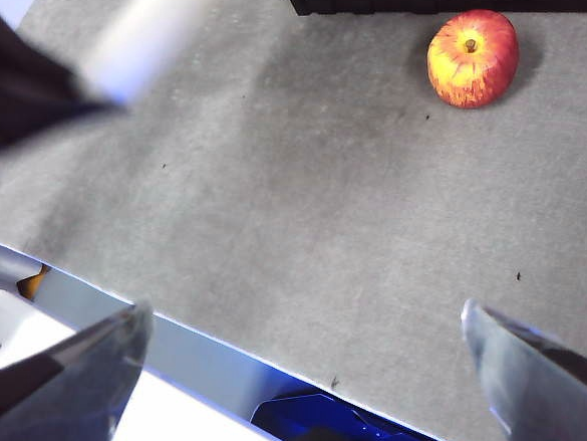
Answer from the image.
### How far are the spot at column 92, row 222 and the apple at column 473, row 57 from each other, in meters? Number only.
0.45

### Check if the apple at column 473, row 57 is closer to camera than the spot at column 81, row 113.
no

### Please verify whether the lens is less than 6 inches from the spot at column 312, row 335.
no

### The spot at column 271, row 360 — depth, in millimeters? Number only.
388

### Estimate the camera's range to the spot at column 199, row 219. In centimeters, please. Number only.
48

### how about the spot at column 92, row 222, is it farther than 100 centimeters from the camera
no

